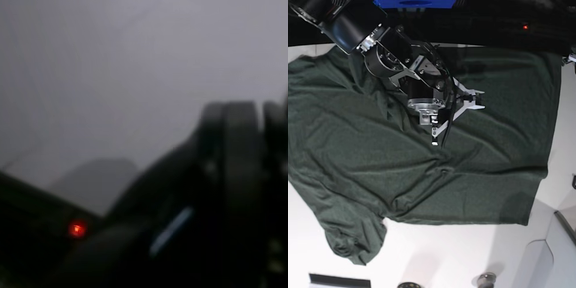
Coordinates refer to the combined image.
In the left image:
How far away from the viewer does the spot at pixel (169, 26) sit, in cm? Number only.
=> 18
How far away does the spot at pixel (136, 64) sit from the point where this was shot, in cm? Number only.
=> 18
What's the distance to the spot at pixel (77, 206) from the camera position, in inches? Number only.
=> 7
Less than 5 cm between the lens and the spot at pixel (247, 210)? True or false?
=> False.
